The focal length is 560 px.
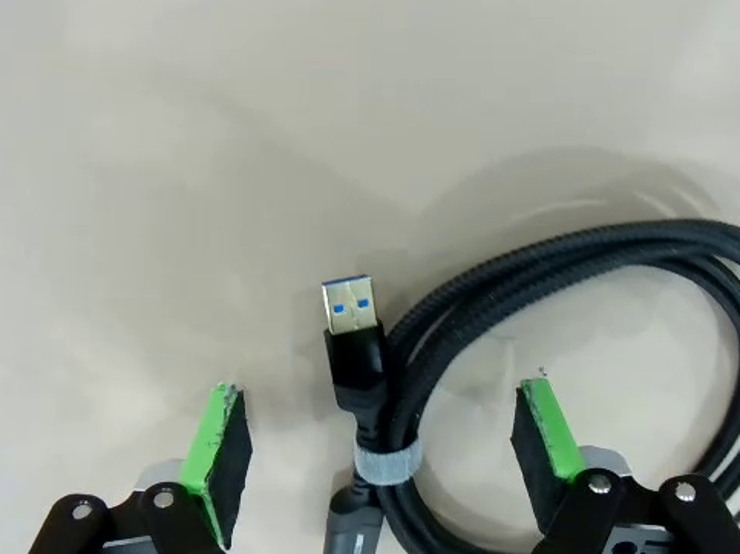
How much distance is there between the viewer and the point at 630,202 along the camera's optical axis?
133 mm

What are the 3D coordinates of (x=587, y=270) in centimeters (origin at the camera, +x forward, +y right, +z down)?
(12.7, 5.2, -0.1)

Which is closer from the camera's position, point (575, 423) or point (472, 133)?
point (472, 133)

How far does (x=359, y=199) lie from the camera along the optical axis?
0.423ft

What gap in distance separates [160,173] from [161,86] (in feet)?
0.068

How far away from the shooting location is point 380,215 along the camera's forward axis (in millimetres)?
131

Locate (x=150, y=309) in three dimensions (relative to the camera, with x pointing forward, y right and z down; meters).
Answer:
(0.137, -0.057, 0.009)

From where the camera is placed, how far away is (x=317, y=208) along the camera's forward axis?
129 mm

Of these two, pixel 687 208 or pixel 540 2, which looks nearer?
pixel 540 2

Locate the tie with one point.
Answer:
[386, 464]

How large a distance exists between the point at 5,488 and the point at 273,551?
0.102m

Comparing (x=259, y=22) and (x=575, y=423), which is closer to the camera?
(x=259, y=22)

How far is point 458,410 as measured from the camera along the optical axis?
0.154 meters

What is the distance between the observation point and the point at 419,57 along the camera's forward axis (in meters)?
0.117

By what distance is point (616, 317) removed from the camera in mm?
146

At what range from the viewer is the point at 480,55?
0.117 m

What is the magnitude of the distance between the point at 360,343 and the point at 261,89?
6.4 centimetres

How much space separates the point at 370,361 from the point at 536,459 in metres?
0.046
